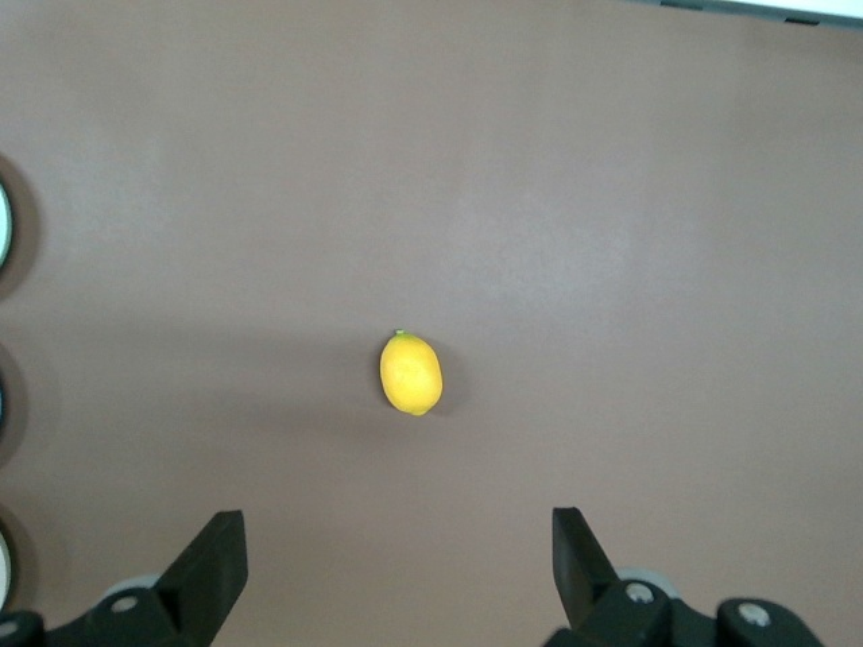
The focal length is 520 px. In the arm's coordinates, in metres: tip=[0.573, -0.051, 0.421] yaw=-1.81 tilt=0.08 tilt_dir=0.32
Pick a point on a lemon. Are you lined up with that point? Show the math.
Lemon: at (411, 378)
Going straight down, the gripper lands at: (437, 363)
Error right in the image ≈ -0.027 m
Error up in the image ≈ -0.012 m
Image right, in the arm's axes = (cos(yaw), sin(yaw)) = (cos(-1.81), sin(-1.81)) = (-0.237, -0.972)
Image up, in the arm's axes = (-sin(yaw), cos(yaw)) = (0.972, -0.237)
Move = error right * image right + error up * image up = -0.027 * (-0.237, -0.972) + (-0.012) * (0.972, -0.237) = (-0.005, 0.029) m
Goal = tip + move = (0.573, -0.051) + (-0.005, 0.029) = (0.568, -0.022) m
Distance to move = sqrt((-0.005)^2 + 0.029^2) = 0.029 m
Lined up (within 0.02 m)? 0.029 >= 0.02, so no
